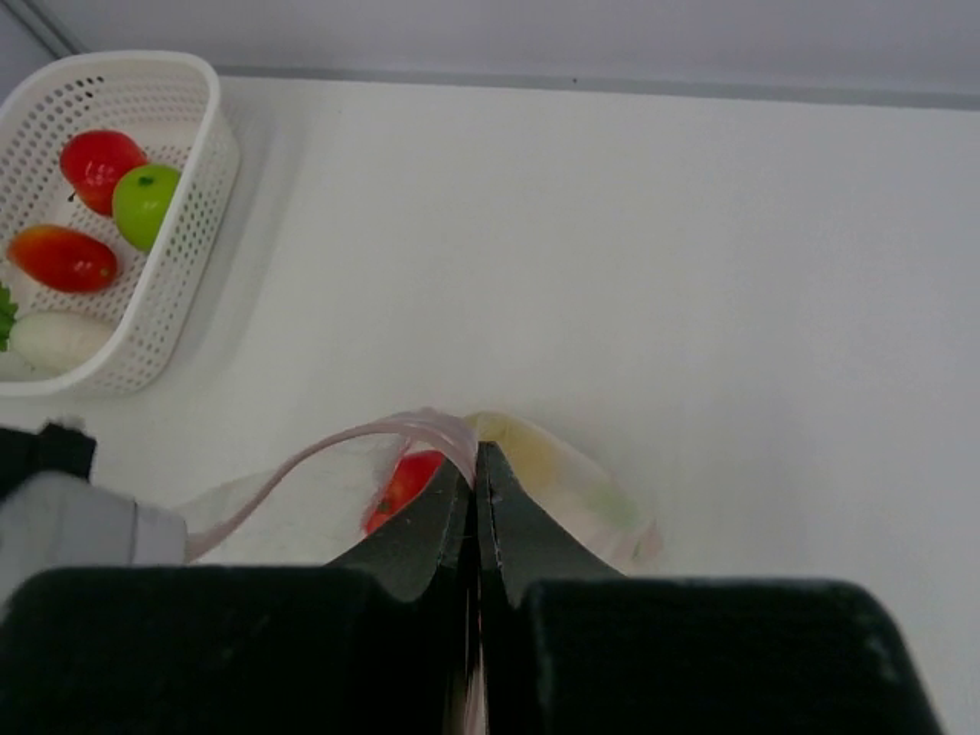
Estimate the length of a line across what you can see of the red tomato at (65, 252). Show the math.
Actual size ≈ 5.7 cm
Edges: (49, 286), (76, 232)
Size in pixels = √((76 - 49)² + (286 - 232)²) = 60 px
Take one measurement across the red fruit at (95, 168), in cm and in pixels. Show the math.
Actual size ≈ 6.9 cm
Edges: (78, 194), (120, 133)
Size in pixels = √((120 - 78)² + (194 - 133)²) = 74 px
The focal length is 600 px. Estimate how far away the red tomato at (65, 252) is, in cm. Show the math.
Distance from the camera = focal length · actual size / size in pixels = 600 · 5.7 / 60 = 57.0 cm
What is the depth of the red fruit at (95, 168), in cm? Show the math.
Distance from the camera = focal length · actual size / size in pixels = 600 · 6.9 / 74 = 55.9 cm
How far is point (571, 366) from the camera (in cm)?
48.2
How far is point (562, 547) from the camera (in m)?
0.086
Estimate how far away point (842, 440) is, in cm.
42.9
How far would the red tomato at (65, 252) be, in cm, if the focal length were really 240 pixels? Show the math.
Distance from the camera = focal length · actual size / size in pixels = 240 · 5.7 / 60 = 22.8 cm
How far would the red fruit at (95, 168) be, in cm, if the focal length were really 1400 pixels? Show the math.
Distance from the camera = focal length · actual size / size in pixels = 1400 · 6.9 / 74 = 130.5 cm
